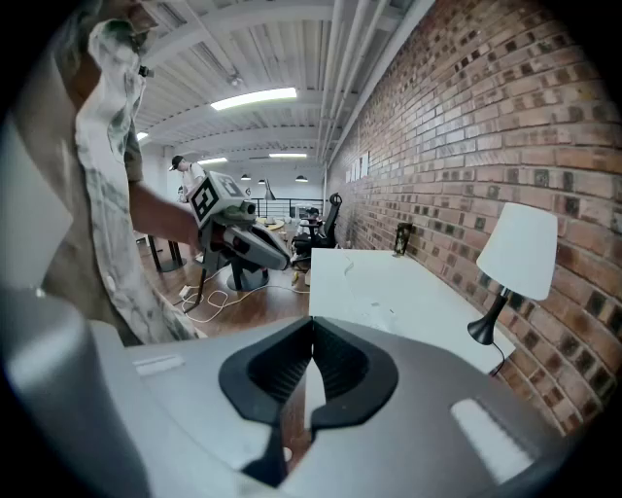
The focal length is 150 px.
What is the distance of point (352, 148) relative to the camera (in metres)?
2.24

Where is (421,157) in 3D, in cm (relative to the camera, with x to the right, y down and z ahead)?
(62.1, -50.7, 65.4)

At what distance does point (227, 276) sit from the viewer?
1829mm

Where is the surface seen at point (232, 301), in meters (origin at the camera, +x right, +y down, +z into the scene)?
(-0.861, 0.598, 1.403)

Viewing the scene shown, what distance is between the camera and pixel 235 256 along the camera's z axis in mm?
222

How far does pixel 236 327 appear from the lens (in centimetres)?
109.9

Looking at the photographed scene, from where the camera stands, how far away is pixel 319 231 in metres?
2.11

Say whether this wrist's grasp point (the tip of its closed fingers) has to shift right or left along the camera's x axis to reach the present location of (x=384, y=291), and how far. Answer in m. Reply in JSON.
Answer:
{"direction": "right", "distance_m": 0.260}

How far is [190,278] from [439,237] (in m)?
2.60

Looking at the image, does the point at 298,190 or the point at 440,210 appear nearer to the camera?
the point at 440,210

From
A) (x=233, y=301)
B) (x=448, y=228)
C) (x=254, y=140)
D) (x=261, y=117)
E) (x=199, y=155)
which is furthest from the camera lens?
(x=199, y=155)

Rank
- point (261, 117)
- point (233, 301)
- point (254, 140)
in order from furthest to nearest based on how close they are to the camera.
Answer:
point (254, 140)
point (261, 117)
point (233, 301)

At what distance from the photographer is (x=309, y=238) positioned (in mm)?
2007

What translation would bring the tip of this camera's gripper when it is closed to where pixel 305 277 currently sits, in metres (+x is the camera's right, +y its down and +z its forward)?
(-0.086, 0.349, 1.684)

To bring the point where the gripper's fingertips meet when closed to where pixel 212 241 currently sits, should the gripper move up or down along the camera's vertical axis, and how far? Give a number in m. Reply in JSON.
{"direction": "up", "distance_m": 0.059}

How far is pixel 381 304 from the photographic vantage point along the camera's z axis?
41.3 centimetres

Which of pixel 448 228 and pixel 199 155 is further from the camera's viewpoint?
pixel 199 155

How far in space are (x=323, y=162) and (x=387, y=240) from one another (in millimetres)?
4347

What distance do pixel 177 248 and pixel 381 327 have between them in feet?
9.41

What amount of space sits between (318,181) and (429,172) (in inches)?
174.24

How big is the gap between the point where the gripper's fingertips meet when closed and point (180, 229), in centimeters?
26.4

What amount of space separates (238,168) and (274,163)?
4.595ft

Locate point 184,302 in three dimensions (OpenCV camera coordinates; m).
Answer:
(-1.413, 0.633, 1.241)

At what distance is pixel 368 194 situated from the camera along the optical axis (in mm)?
1523

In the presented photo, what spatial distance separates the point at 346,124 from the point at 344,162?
3.107ft

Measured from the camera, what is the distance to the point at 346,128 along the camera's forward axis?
8.546 ft
